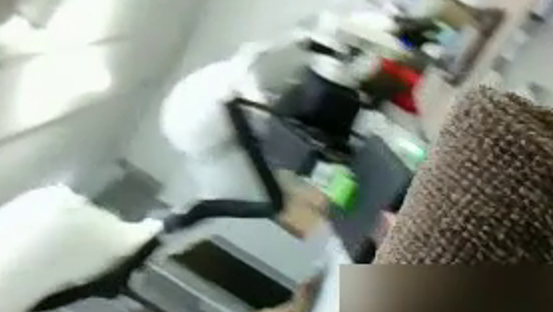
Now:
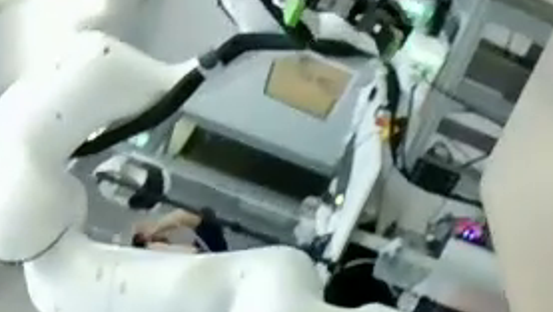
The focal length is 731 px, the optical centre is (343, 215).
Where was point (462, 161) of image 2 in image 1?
hidden
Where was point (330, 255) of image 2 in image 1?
out of view
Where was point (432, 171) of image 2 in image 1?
out of view
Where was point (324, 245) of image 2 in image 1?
out of view
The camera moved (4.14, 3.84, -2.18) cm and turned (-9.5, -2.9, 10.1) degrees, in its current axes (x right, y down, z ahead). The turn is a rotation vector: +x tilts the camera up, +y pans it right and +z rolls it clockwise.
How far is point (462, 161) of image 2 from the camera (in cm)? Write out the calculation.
Same point in image 1: hidden, so can't triangulate
Depth ≈ 229.1 cm
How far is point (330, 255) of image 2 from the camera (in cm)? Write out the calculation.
Same point in image 1: out of view, so can't triangulate
Depth ≈ 246.6 cm
